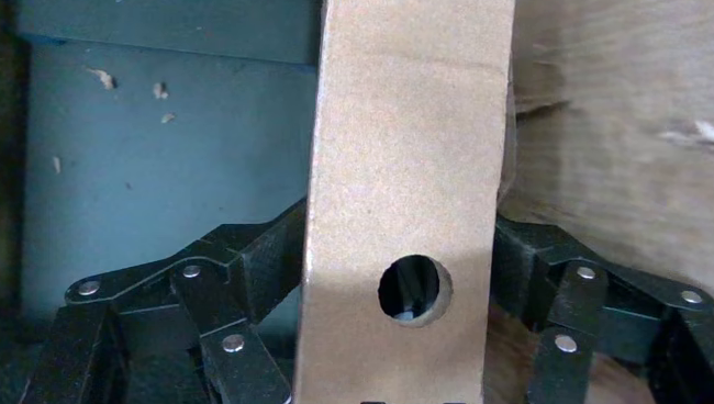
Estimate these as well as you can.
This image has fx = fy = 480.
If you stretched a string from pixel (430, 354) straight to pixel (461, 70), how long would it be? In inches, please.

Close to 3.0 inches.

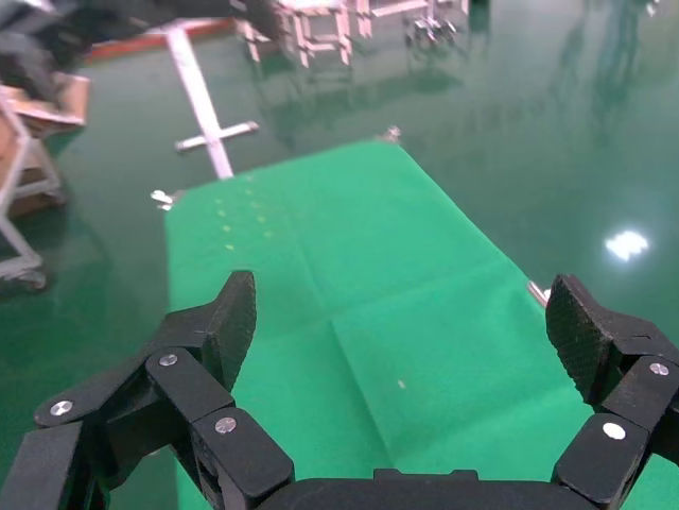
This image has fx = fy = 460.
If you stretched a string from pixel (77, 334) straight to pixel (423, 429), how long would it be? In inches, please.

Close to 56.8 inches.

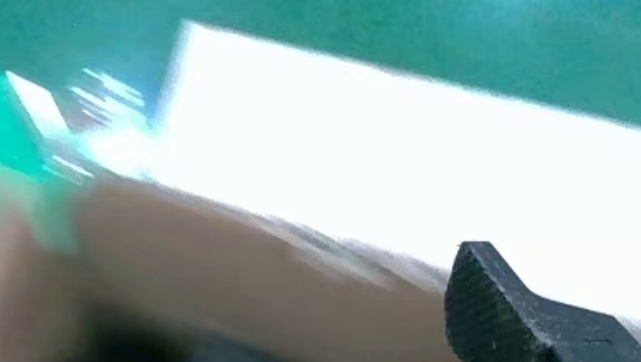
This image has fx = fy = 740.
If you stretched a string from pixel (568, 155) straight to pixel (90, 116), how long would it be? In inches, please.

Close to 11.9 inches.

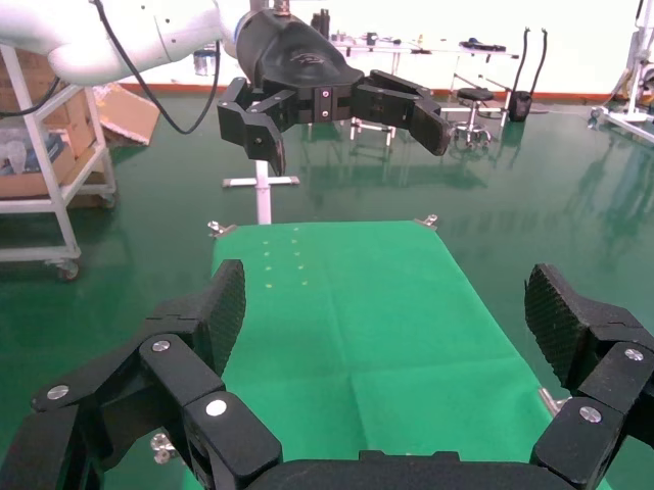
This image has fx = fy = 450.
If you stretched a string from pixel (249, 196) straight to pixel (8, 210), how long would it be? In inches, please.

Close to 43.2 inches.

